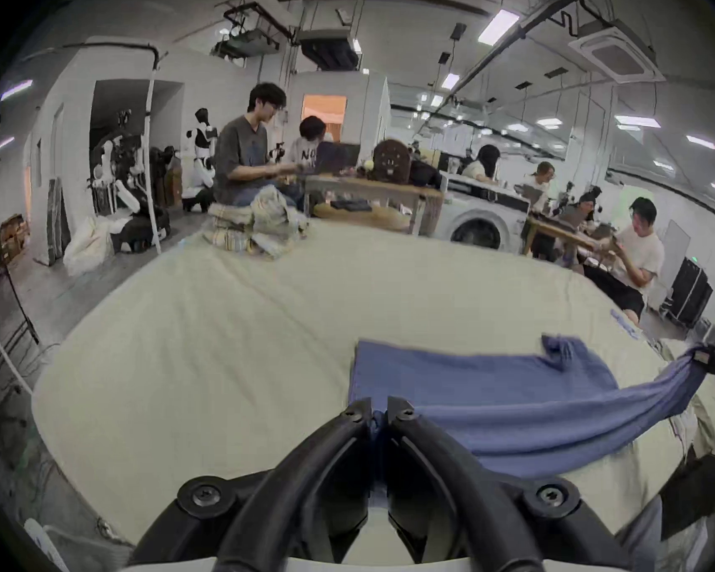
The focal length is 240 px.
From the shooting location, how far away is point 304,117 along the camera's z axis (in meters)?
4.889

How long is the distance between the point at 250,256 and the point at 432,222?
112.5 centimetres

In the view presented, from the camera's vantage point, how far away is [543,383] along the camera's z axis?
0.333m

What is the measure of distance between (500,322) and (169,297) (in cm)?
77.2

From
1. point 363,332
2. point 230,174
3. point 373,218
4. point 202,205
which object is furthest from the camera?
point 202,205

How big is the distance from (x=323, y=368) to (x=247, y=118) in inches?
61.66

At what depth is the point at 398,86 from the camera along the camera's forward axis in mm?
5346

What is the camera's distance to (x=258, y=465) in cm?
21.0

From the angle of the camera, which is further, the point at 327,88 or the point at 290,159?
the point at 327,88

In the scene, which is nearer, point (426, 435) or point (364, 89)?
point (426, 435)

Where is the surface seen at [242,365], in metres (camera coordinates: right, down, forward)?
(-0.180, 0.121, 0.331)

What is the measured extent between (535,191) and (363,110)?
16.335 ft

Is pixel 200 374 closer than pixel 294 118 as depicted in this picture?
Yes

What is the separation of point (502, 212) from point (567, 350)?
1.120 meters

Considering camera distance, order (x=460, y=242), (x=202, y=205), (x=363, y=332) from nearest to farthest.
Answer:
(x=363, y=332), (x=460, y=242), (x=202, y=205)

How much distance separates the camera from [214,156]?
1149mm

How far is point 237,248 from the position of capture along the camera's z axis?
0.661 m

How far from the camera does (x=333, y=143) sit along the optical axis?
123.2 cm

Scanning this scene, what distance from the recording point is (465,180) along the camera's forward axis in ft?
3.919

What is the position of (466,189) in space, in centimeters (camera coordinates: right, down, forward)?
(61.9, -56.6, 120.7)

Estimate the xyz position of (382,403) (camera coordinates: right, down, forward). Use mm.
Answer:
(34, 163, 302)

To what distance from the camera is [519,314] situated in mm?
535

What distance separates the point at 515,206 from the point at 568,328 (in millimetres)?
994
